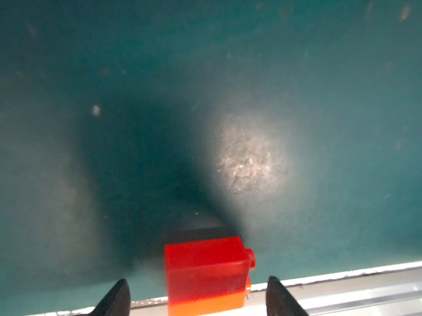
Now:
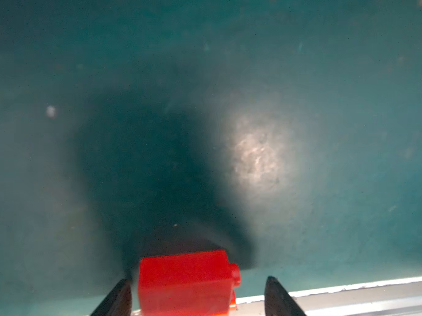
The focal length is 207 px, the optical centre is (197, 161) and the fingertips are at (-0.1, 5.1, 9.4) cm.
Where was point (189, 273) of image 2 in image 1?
[209, 256]
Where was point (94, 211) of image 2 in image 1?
[126, 200]
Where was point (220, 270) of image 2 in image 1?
[237, 253]
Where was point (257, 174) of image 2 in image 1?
[269, 166]
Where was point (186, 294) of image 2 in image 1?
[208, 275]
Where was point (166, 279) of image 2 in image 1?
[189, 261]
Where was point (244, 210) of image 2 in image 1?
[257, 199]
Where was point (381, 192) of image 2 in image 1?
[376, 181]
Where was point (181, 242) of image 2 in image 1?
[201, 229]
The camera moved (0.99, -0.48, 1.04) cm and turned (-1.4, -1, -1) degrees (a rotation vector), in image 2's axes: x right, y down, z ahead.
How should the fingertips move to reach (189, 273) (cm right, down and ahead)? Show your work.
Same point in image 1: (209, 256)
Lens distortion: small
Corrected for the turn = (209, 256) rotated by (1.4, 1, 1) degrees = (211, 250)
Disparity in y = 250 - 273 = -23 px
Pixels from centre = 250 - 161 = 89 px
Depth = (focal length * move down - pixels from centre * move ahead) / disparity = (207 * (-0.48) - 89 * 1.04) / (-23) = (-99.36 - 92.56) / (-23) = -191.92 / (-23) = 8.3 cm
Right of the camera ≈ -0.3 cm
Down from the camera ≈ 4.2 cm
Offset = (right, down, depth) - fingertips = (-0.3, 4.2, 8.3) - (-0.1, 5.1, 9.4) = (-0.2, -0.9, -1.1) cm
Between the fingers? maybe
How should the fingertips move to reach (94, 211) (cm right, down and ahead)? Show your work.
Same point in image 1: (126, 200)
Lens distortion: small
Corrected for the turn = (126, 200) rotated by (1.4, 1, 1) degrees = (130, 193)
Disparity in x = 130 - 94 = 36 px
Pixels from centre = 130 - 197 = -67 px
Depth = (focal length * move right - pixels from centre * move ahead) / disparity = (207 * 0.99 - (-67) * 1.04) / 36 = (204.93 - (-69.68)) / 36 = 274.61 / 36 = 7.6 cm
Right of the camera = (x - centre x) * depth / focal length = (94 - 197) * 7.6 / 207 = -3.8 cm
Down from the camera = (y - centre y) * depth / focal length = (211 - 161) * 7.6 / 207 = 1.8 cm
Offset = (right, down, depth) - fingertips = (-3.8, 1.8, 7.6) - (-0.1, 5.1, 9.4) = (-3.7, -3.3, -1.8) cm
Between the fingers? no
